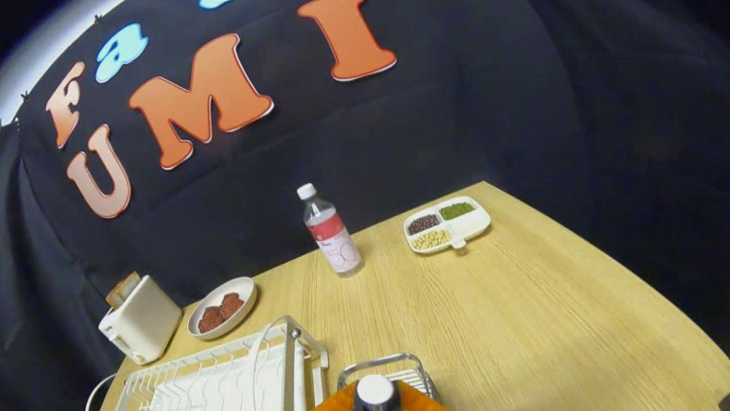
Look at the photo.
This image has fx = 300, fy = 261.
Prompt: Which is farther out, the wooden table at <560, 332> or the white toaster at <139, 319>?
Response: white toaster

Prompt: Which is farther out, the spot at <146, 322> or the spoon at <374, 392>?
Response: spot at <146, 322>

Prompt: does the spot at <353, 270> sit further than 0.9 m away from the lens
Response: No.

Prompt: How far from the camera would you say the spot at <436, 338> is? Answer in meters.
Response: 0.303

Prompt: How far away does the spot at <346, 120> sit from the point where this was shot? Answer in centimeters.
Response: 62.6

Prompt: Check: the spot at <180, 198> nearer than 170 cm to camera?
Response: Yes.

